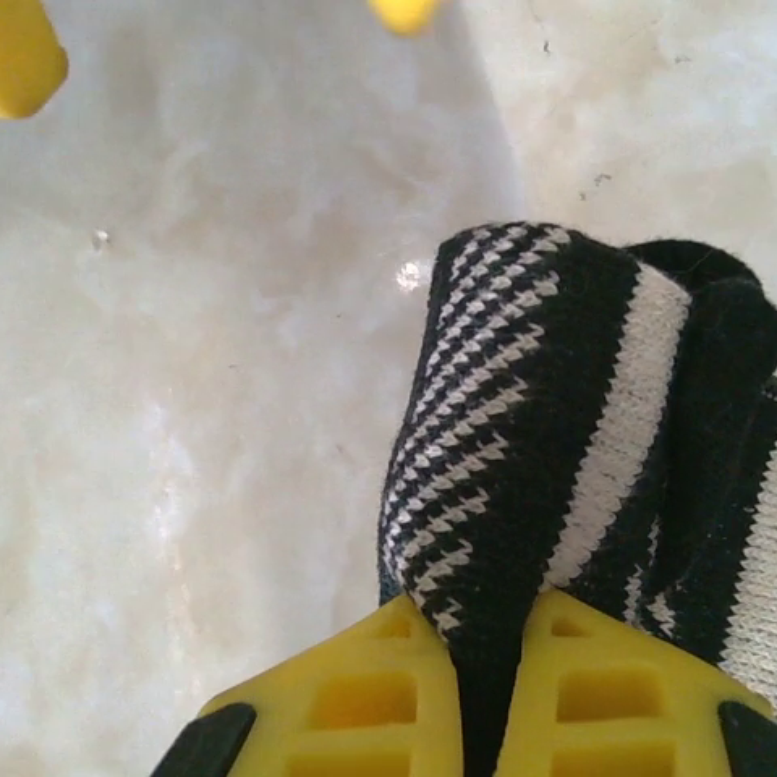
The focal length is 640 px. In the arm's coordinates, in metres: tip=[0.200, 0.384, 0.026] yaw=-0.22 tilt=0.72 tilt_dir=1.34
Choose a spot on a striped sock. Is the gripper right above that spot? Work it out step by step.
Striped sock: at (590, 405)
Where the gripper would land: (463, 625)
Gap right in the image ~ 0.018 m
Gap up in the image ~ 0.031 m
Image right, in the arm's axes = (cos(yaw), sin(yaw)) = (cos(-0.22), sin(-0.22)) = (0.976, -0.218)
Image up, in the arm's axes = (-sin(yaw), cos(yaw)) = (0.218, 0.976)
Move = gap right * image right + gap up * image up = 0.018 * (0.976, -0.218) + 0.031 * (0.218, 0.976) = (0.024, 0.026) m
New position = tip + move = (0.200, 0.384) + (0.024, 0.026) = (0.224, 0.410) m
Distance to move = sqrt(0.024**2 + 0.026**2) = 0.035 m
Lined up (within 0.02 m)? 0.035 >= 0.02, so no
